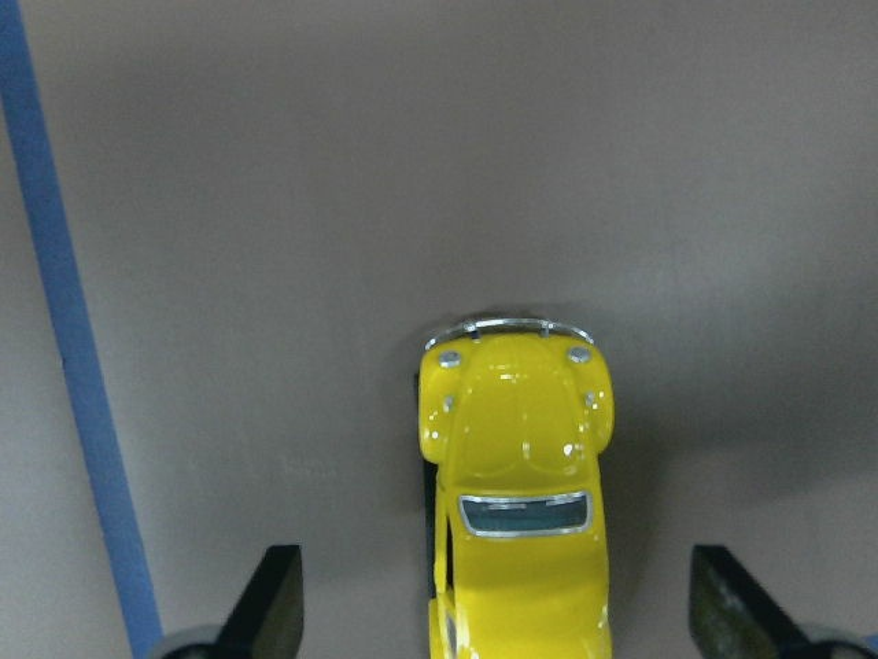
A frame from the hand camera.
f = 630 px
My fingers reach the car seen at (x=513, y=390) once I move 0.4 cm to the right, 4.5 cm up and 0.6 cm back.
